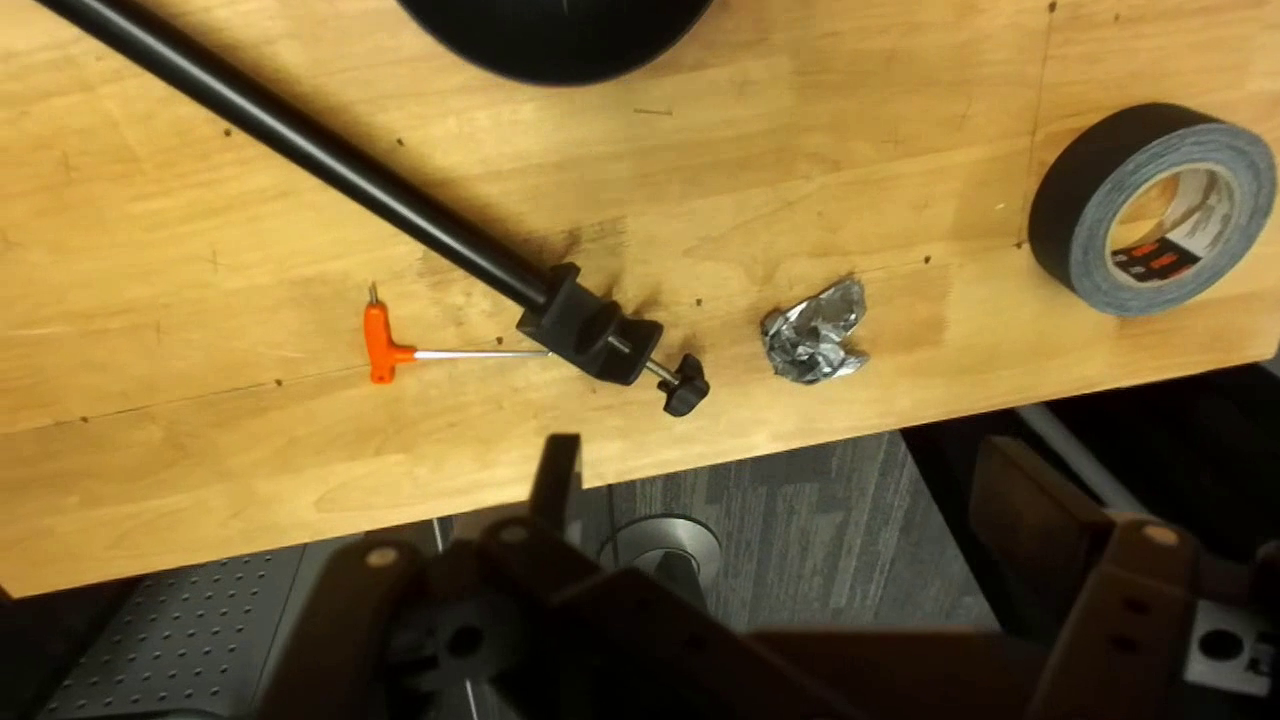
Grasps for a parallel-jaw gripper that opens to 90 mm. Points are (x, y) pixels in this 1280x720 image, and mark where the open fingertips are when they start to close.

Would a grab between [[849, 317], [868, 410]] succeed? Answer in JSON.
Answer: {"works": false, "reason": "slips"}

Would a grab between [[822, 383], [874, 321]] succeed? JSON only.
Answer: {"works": true}

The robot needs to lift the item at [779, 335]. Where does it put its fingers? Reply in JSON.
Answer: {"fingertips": [[812, 282], [832, 383]]}

